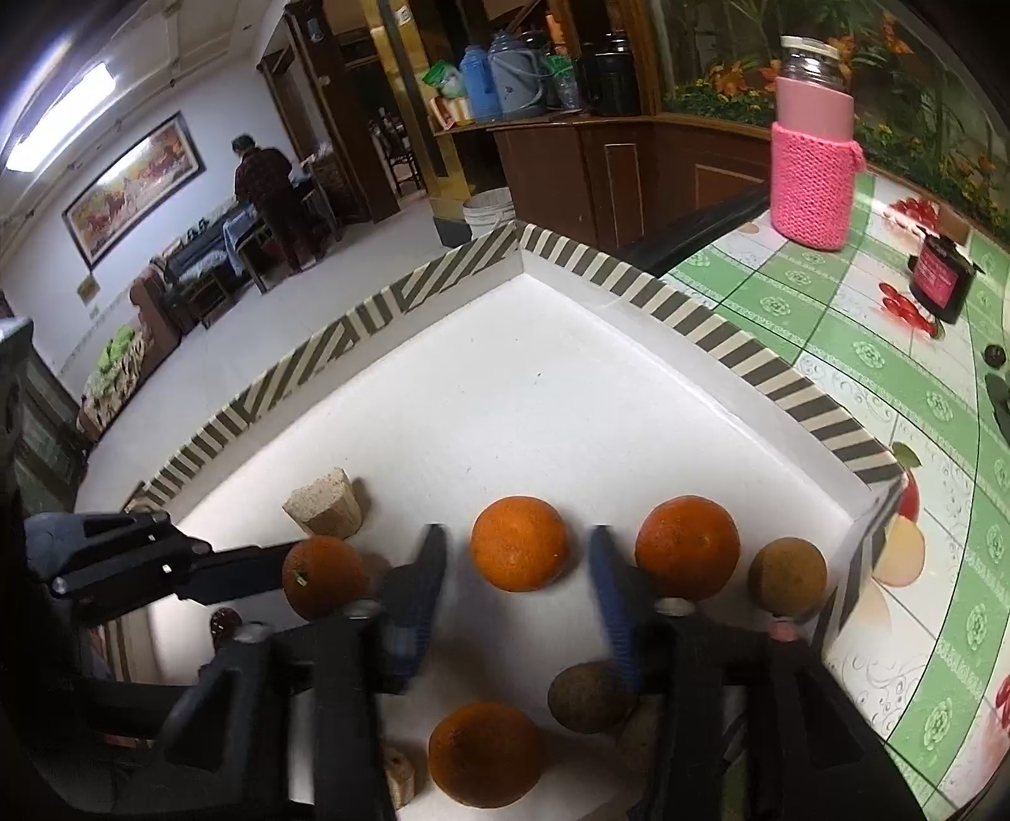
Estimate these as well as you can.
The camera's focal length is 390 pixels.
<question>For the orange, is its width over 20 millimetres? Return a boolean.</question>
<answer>true</answer>
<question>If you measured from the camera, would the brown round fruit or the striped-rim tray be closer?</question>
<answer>brown round fruit</answer>
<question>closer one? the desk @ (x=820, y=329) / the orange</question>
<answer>orange</answer>
